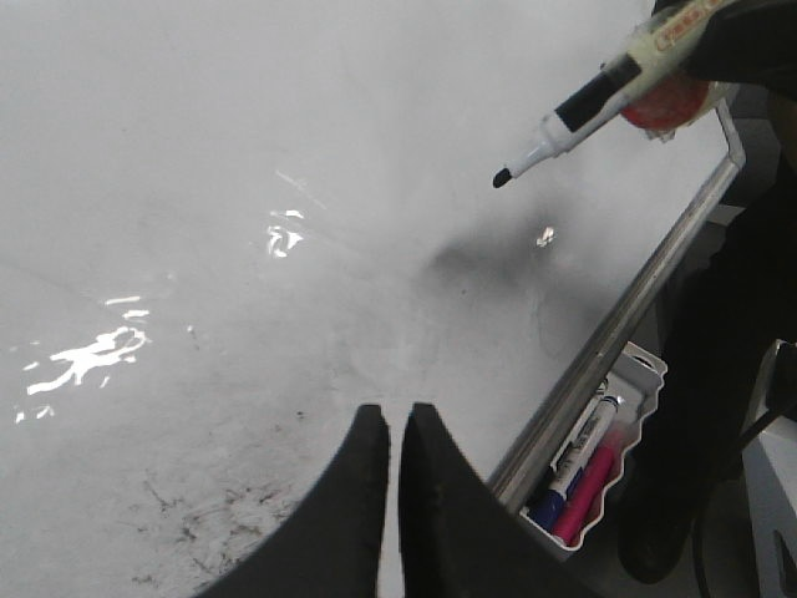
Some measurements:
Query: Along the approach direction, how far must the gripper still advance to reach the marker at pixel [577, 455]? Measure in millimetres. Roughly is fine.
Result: approximately 303 millimetres
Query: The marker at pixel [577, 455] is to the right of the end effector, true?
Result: yes
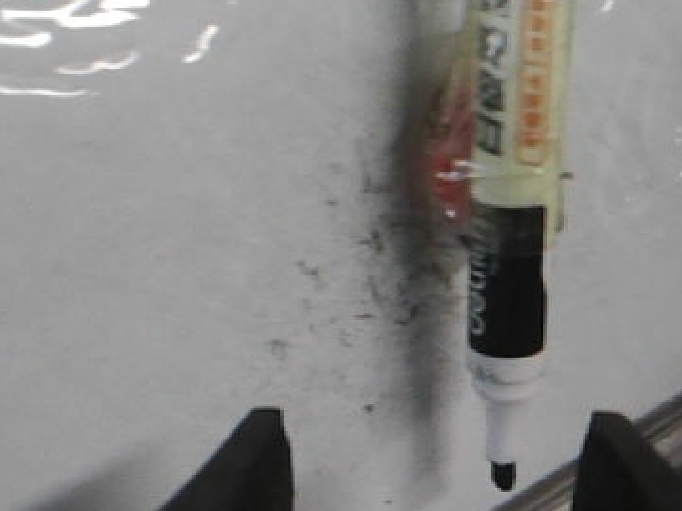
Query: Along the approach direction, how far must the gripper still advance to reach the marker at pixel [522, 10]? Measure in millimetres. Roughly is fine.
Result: approximately 56 millimetres
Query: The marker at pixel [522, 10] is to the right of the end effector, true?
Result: yes
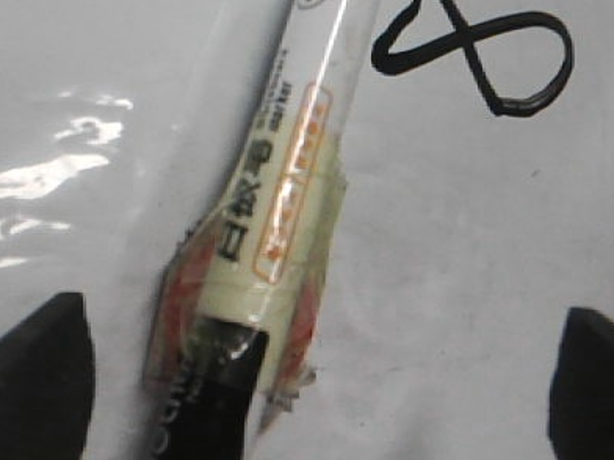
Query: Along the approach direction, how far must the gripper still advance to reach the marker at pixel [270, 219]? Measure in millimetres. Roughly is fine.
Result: approximately 15 millimetres
